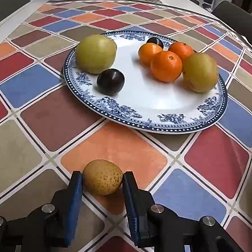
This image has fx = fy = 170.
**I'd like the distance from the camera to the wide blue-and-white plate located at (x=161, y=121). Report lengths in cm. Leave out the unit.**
15.3

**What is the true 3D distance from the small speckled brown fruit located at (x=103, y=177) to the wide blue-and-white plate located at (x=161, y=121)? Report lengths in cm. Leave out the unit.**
8.0

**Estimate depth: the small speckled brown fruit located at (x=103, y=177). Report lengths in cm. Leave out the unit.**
10.7

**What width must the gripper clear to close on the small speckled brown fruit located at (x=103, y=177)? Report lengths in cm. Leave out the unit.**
2.6

